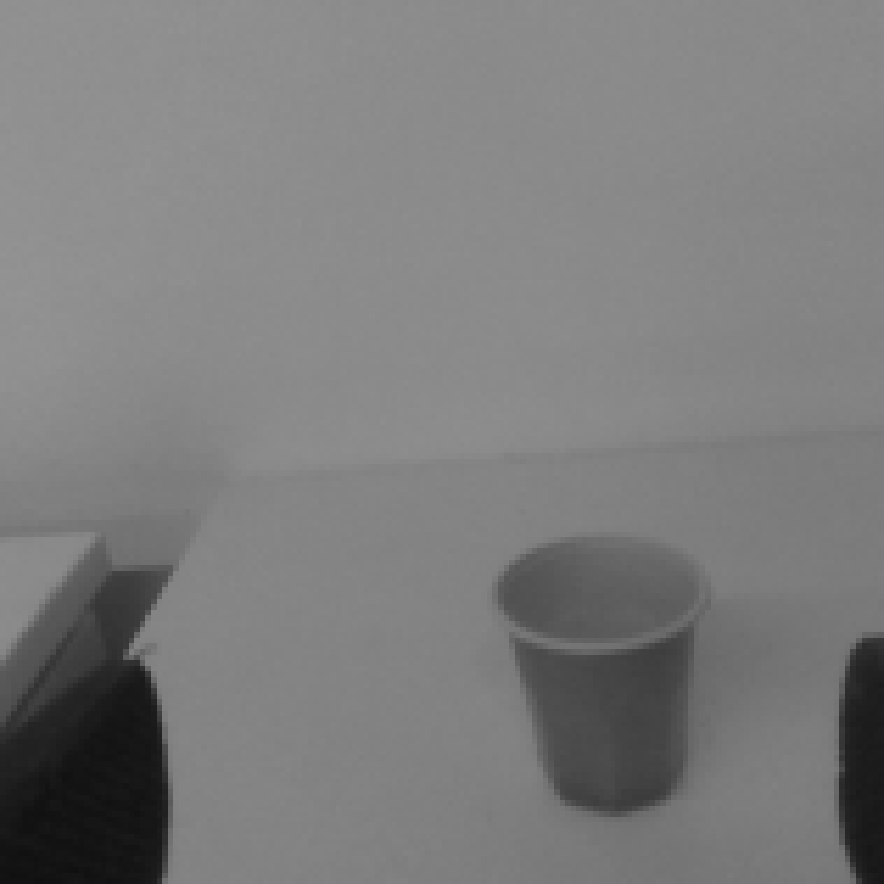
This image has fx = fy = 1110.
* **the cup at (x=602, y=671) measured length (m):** 0.091
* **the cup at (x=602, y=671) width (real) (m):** 0.054
